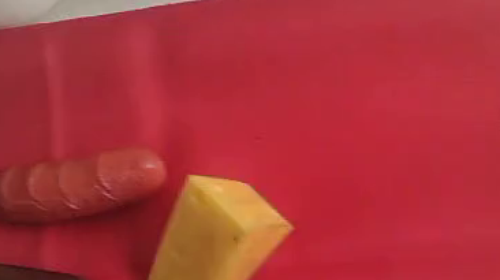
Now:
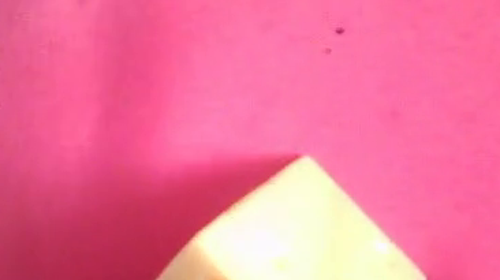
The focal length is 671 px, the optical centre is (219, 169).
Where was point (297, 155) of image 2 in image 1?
[239, 178]
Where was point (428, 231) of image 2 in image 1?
[288, 204]
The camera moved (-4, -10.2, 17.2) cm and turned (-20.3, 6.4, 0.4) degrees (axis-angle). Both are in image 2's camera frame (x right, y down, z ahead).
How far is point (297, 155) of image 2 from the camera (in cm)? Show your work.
In image 1: (239, 178)
Lens distortion: small
Corrected for the turn = (239, 178) rotated by (20.3, -6.4, -0.4) degrees = (161, -70)
Parallax in y = -70 - 155 = -225 px
Pixels from centre = -70 - 169 = -239 px
Depth = (focal length · move down - pixels from centre · move ahead) / parallax = (671 · (-10.2) - (-239) · 17.2) / (-225) = (-6844.2 - (-4110.8)) / (-225) = -2733.4 / (-225) = 12.1 cm
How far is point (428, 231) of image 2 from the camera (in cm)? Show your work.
In image 1: (288, 204)
Lens distortion: small
Corrected for the turn = (288, 204) rotated by (20.3, -6.4, -0.4) degrees = (213, -40)
Parallax in y = -40 - 231 = -271 px
Pixels from centre = -40 - 169 = -209 px
Depth = (focal length · move down - pixels from centre · move ahead) / parallax = (671 · (-10.2) - (-209) · 17.2) / (-271) = (-6844.2 - (-3594.8)) / (-271) = -3249.4 / (-271) = 12.0 cm
